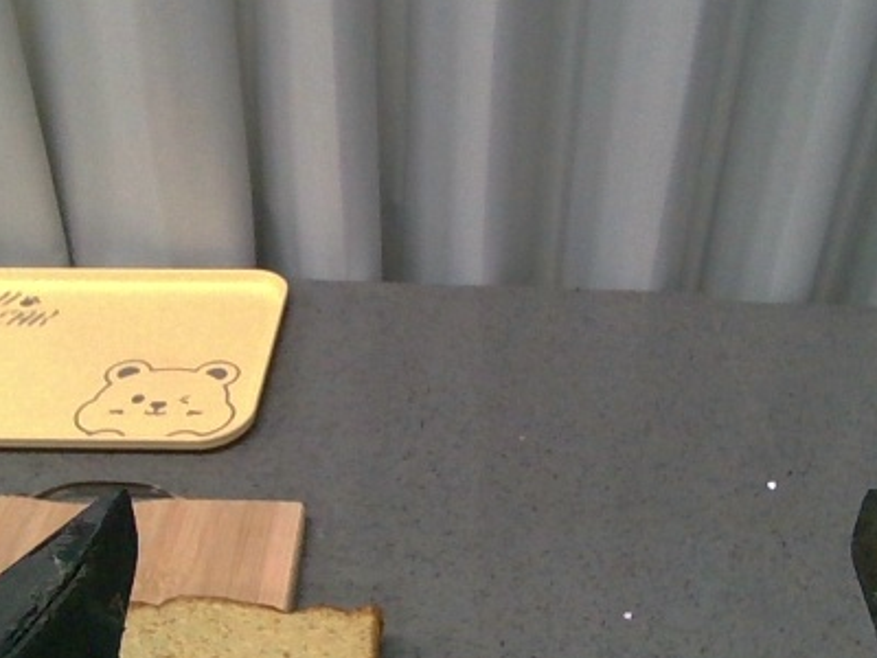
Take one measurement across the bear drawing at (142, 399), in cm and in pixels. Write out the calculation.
Actual size ≈ 9.3 cm
Endpoints: (93, 399), (229, 399)
Size in the image = 229 - 93 = 136 px
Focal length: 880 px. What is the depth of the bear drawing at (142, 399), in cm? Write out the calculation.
Depth = focal length × actual size / size in the image = 880 × 9.3 / 136 = 60.2 cm
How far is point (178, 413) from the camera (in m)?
0.58
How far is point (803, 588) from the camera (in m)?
0.45
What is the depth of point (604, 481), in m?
0.53
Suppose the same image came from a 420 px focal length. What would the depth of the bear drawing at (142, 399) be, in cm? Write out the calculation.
Depth = focal length × actual size / size in the image = 420 × 9.3 / 136 = 28.7 cm
